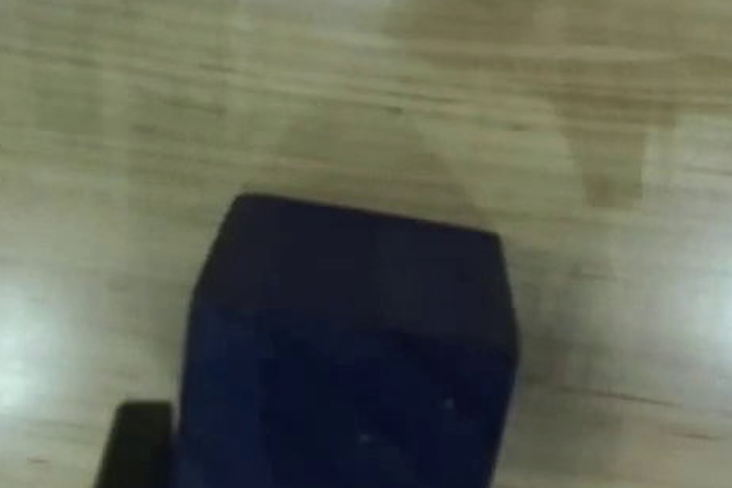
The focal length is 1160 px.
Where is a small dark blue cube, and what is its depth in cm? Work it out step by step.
Position in the image: (347, 449)
Edges: (181, 376), (503, 431)
Size in pixels = sqrt((503 - 181)^2 + (431 - 376)^2) = 327 px
Actual size: about 4.9 cm
Depth = focal length * actual size / size in pixels = 1160 * 4.9 / 327 = 17.4 cm
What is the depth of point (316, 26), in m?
0.201
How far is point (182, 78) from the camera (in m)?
0.208
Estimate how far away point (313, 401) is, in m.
0.173
